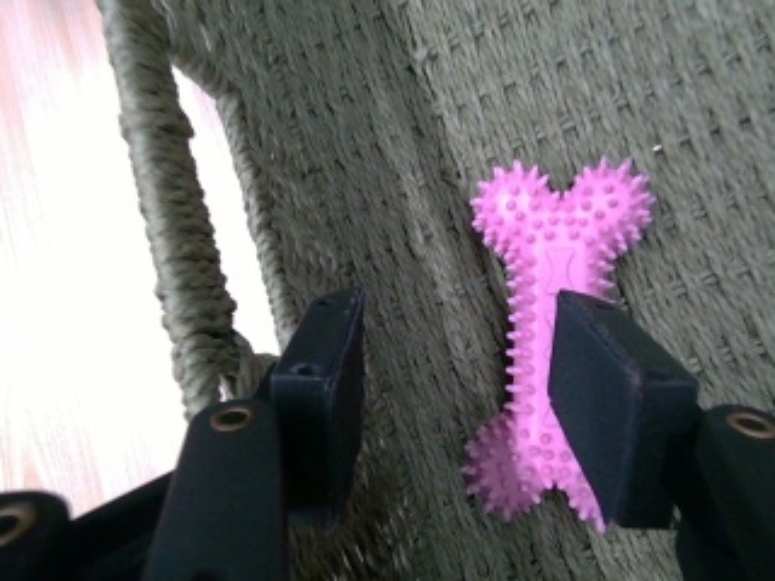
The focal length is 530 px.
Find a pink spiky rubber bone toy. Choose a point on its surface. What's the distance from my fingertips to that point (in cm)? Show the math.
Where the fingertips would meet: at (447, 320), depth: about 11.2 cm
Pink spiky rubber bone toy: at (558, 233), depth: about 16.8 cm
Ahead = object depth - fingertip depth = 16.8 - 11.2 = 5.6 cm
Right of the fingertips: about 4.0 cm
Down from the fingertips: about -2.5 cm
Total distance = sqrt(ahead^2 + right^2 + down^2) = sqrt(5.6^2 + 4.0^2 + (-2.5)^2) = 7.3 cm
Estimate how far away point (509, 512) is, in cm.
16.5
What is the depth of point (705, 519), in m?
0.060
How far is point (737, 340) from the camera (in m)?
0.179
